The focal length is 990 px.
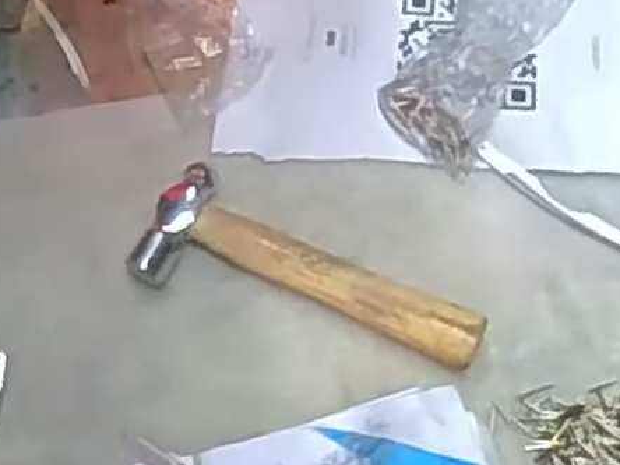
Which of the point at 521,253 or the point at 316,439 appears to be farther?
the point at 521,253

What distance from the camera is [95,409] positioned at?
433 mm

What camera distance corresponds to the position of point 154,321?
17.65 inches

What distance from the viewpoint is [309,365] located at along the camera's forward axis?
442 millimetres

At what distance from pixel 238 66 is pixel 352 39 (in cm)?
6.1

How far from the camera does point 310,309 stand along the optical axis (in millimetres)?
448

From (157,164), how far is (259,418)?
5.11 inches

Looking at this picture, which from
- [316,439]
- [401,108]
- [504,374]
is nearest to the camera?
[316,439]

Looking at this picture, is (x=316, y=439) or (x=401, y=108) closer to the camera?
(x=316, y=439)

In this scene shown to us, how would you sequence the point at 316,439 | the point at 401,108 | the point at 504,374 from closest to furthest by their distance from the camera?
the point at 316,439, the point at 504,374, the point at 401,108

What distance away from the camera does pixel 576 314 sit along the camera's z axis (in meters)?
0.445

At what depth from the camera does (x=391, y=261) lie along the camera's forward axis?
455mm

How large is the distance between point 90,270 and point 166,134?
0.077m

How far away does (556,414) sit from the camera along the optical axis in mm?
425

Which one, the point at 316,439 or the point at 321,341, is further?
the point at 321,341

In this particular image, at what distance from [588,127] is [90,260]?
0.243 metres

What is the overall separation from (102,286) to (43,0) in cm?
16.8

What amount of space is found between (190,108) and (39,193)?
8.4 cm

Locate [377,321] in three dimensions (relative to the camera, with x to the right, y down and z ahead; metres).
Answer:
(0.029, 0.038, 0.431)

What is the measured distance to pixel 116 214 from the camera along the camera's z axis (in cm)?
46.3

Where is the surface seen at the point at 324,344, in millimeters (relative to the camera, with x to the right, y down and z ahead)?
(6, 49, 443)

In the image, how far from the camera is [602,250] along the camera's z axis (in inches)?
17.94

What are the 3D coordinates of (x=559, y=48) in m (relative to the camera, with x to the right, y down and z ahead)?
(0.123, -0.091, 0.492)
